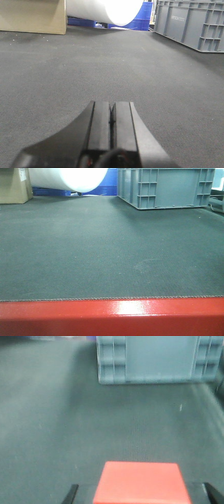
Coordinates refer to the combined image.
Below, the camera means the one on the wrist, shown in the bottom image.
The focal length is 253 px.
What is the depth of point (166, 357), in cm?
78.2
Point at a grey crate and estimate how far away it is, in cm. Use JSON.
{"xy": [160, 350], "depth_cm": 76.9}
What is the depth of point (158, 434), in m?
0.571
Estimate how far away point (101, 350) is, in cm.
74.7
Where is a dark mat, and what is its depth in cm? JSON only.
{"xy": [40, 445], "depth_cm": 52.0}
